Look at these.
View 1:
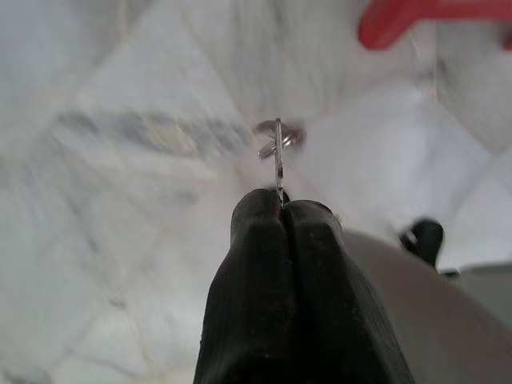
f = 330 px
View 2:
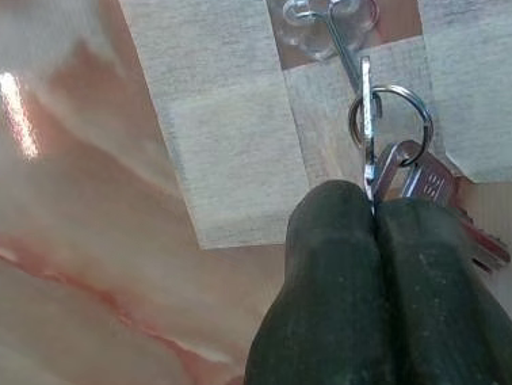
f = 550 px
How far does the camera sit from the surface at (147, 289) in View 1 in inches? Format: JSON {"answer_in": 25.7}
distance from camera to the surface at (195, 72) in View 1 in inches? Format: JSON {"answer_in": 25.3}
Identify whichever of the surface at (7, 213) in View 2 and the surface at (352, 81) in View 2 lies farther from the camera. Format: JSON {"answer": "surface at (7, 213) in View 2"}
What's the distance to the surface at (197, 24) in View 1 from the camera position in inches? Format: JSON {"answer_in": 25.3}
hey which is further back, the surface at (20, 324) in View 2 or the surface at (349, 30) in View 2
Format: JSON {"answer": "surface at (20, 324) in View 2"}
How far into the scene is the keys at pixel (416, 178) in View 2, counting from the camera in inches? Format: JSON {"answer_in": 4.9}
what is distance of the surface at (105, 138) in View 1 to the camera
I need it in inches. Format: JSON {"answer_in": 25.5}
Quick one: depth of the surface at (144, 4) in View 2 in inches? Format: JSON {"answer_in": 5.0}
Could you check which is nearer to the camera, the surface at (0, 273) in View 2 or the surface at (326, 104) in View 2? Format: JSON {"answer": "surface at (326, 104) in View 2"}
